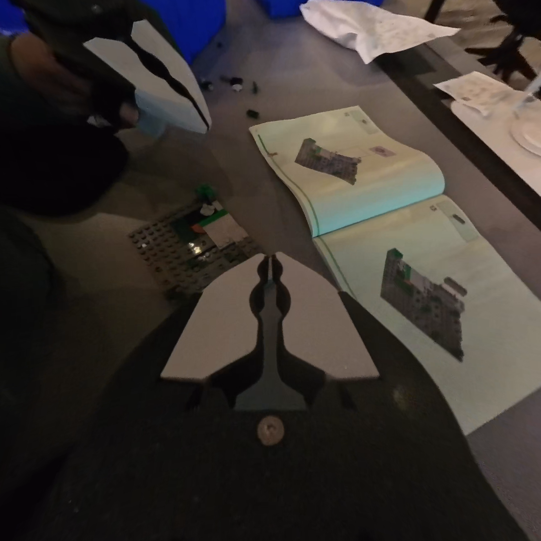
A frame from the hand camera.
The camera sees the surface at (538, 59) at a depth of 74.8 inches.
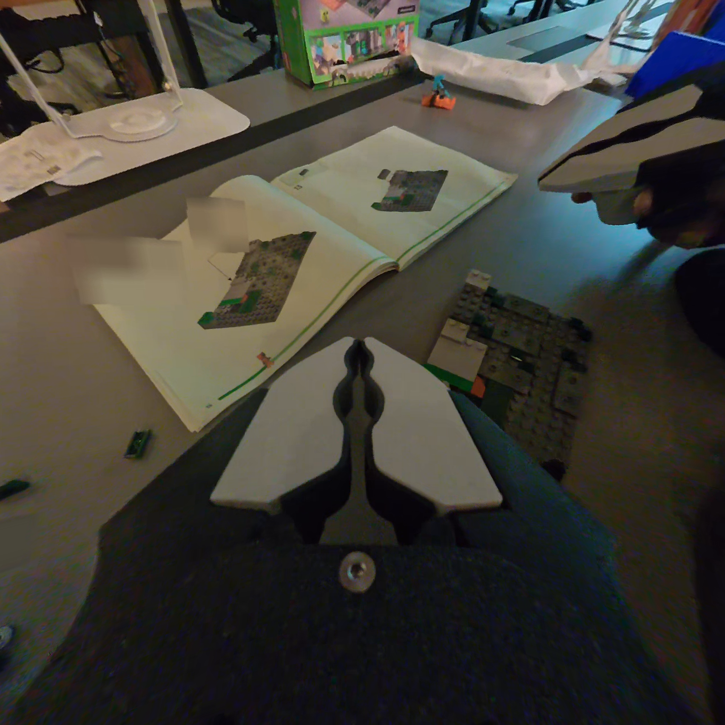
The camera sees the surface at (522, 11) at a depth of 127.6 inches.
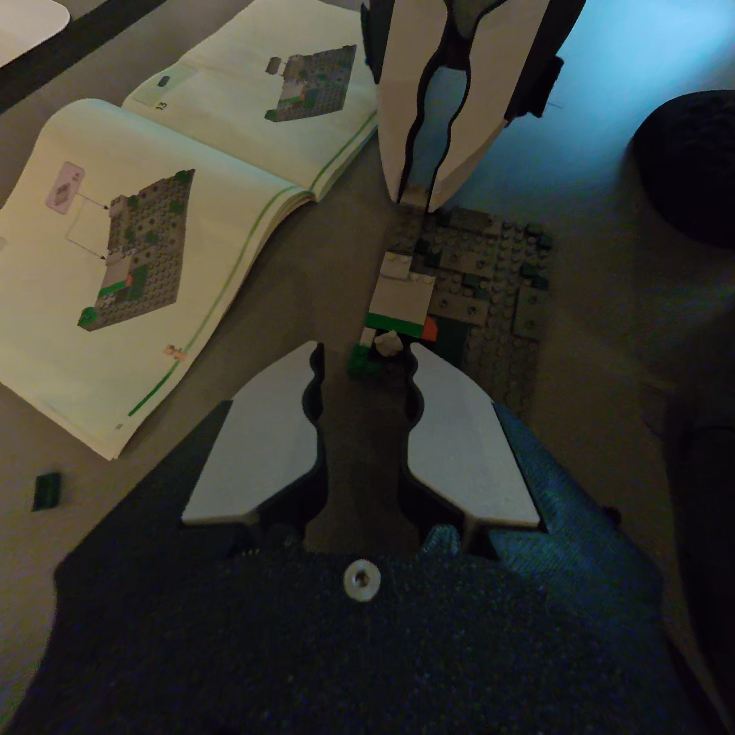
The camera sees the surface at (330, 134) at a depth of 8.8 inches.
